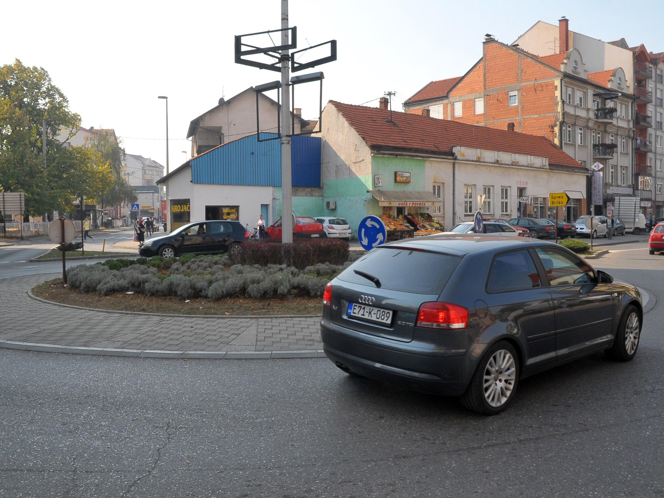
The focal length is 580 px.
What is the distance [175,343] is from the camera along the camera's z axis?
7.42m

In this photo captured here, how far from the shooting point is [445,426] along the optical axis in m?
4.58

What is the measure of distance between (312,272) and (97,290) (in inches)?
168

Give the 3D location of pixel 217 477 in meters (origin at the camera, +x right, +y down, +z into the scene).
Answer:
(-0.72, 1.43, 3.62)

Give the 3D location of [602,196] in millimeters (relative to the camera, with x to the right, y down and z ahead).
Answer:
(25756, -5049, 55874)

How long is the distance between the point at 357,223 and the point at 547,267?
3034cm

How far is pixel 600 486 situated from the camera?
3.55 metres

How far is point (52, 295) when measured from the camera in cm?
1126

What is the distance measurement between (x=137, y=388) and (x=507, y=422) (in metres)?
3.39

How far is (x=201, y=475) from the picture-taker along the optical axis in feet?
12.0

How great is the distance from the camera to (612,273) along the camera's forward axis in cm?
1653

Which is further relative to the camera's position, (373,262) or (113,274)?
(113,274)

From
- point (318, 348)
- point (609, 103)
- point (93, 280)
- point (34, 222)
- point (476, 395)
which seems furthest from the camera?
point (609, 103)

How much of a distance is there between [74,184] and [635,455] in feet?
161

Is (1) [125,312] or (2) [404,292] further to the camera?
(1) [125,312]

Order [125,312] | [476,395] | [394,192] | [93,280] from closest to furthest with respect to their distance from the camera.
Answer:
1. [476,395]
2. [125,312]
3. [93,280]
4. [394,192]

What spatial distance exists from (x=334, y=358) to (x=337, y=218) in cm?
2807

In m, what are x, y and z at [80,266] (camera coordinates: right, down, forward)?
(-5.63, 0.40, 12.85)

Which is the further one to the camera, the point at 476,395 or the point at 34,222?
the point at 34,222

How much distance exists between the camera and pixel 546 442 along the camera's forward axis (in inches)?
167

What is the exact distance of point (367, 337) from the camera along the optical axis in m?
4.99

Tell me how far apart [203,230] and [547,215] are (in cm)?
3515

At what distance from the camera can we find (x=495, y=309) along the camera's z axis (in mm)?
4797
